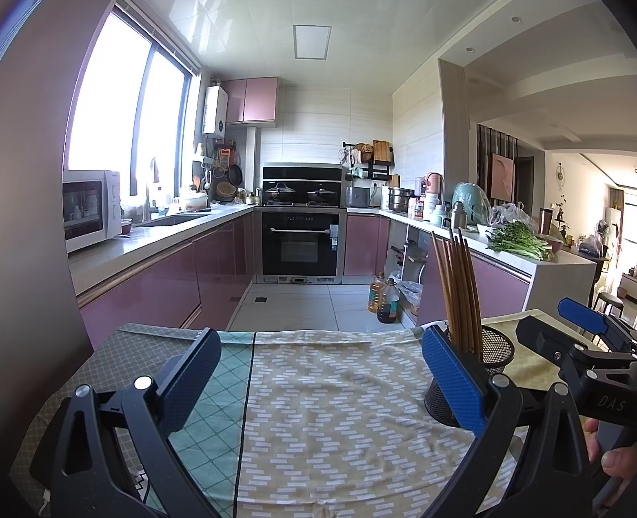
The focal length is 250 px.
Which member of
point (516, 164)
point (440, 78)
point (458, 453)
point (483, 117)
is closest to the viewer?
point (458, 453)

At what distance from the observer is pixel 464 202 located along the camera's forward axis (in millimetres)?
1538

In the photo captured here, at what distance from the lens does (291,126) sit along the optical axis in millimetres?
2658

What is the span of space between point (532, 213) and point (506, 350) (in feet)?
15.37

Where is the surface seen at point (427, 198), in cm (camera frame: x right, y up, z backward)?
(85.2, 47.2, -180.8)

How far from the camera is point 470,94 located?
6.967 feet

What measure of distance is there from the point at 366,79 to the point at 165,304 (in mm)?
2839

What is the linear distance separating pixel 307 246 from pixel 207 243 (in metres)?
1.34

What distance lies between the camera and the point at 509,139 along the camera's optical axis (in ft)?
9.32

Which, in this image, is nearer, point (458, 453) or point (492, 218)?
point (458, 453)

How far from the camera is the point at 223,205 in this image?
223.5 centimetres

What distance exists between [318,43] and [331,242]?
6.320 feet

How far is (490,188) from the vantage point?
9.857 ft

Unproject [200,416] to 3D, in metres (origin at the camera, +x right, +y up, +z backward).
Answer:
(-0.132, -0.177, -0.219)

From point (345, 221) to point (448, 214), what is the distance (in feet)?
3.75

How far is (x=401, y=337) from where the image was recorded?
40.2 centimetres

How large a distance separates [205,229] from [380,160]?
2.30 meters

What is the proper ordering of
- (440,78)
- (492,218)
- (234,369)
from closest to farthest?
(234,369)
(492,218)
(440,78)

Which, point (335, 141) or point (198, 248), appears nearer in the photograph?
point (198, 248)

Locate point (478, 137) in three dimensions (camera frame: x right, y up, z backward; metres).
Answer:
(2.348, 1.782, -2.838)

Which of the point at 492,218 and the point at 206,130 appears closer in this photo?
the point at 492,218

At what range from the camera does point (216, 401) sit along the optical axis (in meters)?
0.25

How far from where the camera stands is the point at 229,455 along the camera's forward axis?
177 mm
